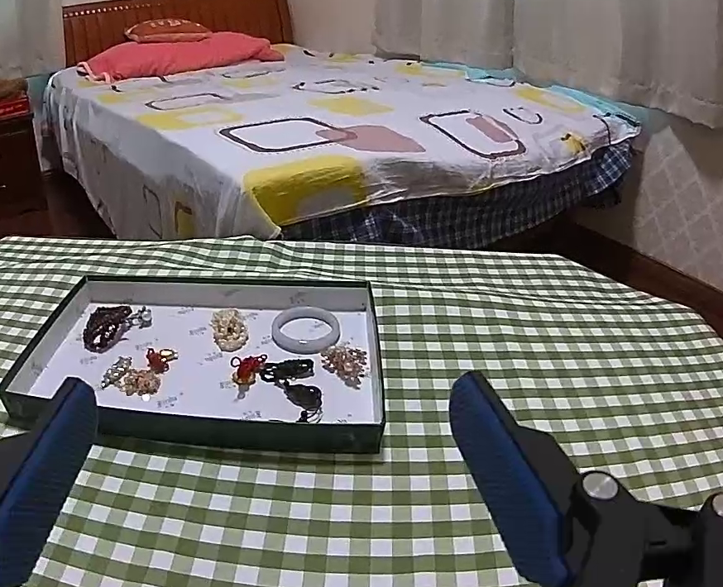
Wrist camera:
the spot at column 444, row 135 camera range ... 110.0cm
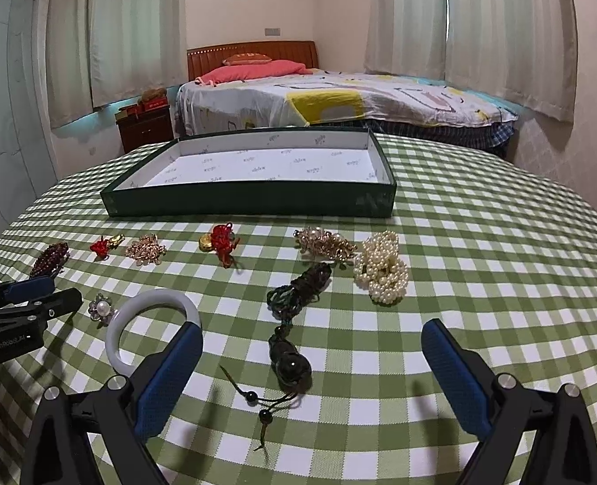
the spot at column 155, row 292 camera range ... 17.1cm
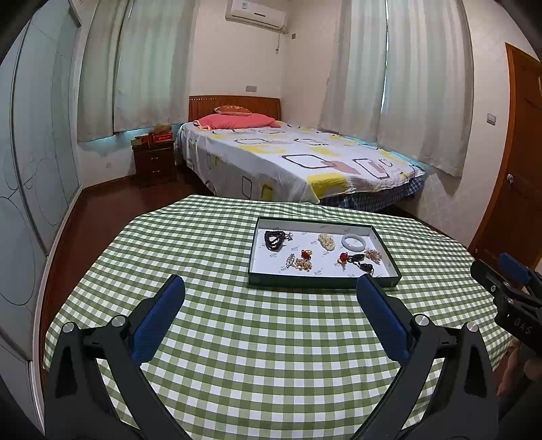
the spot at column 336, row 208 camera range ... 74.2cm
